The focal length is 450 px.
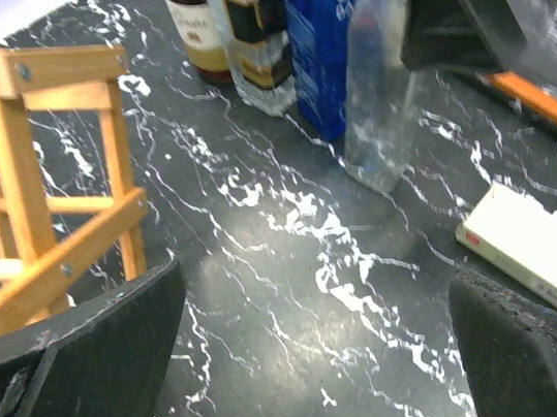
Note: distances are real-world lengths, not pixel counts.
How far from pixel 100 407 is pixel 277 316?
295mm

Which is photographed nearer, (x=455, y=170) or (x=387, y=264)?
(x=387, y=264)

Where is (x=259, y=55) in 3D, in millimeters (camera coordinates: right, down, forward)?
(-16, -137, 405)

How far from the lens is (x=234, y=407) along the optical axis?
357 mm

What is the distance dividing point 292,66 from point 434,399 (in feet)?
1.067

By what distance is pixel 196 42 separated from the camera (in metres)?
0.457

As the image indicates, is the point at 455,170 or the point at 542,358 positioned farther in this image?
the point at 455,170

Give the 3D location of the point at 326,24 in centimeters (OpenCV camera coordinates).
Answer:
(3.6, -13.8, 33.4)

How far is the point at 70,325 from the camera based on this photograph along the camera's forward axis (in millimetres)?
95

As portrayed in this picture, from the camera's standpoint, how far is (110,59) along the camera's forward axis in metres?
0.307

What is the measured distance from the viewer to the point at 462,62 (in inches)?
8.49

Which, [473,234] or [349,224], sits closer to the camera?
[473,234]

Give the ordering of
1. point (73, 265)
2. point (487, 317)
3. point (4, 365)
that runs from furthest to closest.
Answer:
point (73, 265) > point (487, 317) > point (4, 365)

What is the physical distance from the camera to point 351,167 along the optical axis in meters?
0.425

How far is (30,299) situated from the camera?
0.231 m

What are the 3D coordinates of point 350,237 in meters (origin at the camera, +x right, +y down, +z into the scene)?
(0.067, 0.027, 0.408)

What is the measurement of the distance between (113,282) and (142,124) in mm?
176

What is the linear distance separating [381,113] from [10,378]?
316mm

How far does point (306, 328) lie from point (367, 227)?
10.8 centimetres

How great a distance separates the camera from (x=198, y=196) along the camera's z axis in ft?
1.469

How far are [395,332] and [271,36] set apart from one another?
27.4 cm

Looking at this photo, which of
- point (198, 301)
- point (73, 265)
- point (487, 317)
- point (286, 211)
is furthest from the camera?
point (286, 211)

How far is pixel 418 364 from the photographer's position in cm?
35.2
